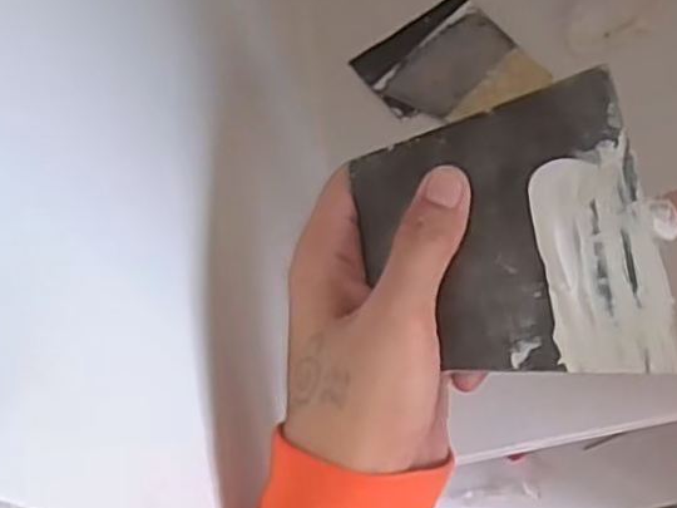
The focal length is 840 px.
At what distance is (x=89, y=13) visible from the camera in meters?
0.284

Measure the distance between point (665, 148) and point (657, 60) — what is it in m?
0.076

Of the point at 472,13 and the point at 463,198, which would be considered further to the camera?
the point at 472,13

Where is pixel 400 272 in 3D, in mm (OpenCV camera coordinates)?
(20, 6, 262)

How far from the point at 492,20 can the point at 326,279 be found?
453 mm

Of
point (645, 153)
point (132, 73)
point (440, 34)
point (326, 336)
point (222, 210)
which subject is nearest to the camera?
point (326, 336)

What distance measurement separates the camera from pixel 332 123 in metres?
0.636

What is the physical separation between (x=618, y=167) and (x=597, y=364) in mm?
68

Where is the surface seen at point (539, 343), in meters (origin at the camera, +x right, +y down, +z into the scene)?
(0.065, 0.029, 0.266)

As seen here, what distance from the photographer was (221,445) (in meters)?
0.278

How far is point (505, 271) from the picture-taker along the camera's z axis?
0.277 meters

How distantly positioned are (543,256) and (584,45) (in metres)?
0.404

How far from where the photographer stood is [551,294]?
0.881 ft

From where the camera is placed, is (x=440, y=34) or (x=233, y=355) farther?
(x=440, y=34)

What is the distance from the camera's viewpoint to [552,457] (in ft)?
3.031

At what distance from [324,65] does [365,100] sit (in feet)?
0.166

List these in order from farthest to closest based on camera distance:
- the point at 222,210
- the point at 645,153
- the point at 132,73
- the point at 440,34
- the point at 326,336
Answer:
the point at 440,34 → the point at 645,153 → the point at 222,210 → the point at 132,73 → the point at 326,336

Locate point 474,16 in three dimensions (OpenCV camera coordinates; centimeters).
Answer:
(10.9, -19.1, 66.4)

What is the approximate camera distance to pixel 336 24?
68.4 centimetres

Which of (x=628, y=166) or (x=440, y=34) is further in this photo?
(x=440, y=34)

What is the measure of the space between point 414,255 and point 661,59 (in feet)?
1.452

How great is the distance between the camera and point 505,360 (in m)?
0.268

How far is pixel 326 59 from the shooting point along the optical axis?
2.211 ft
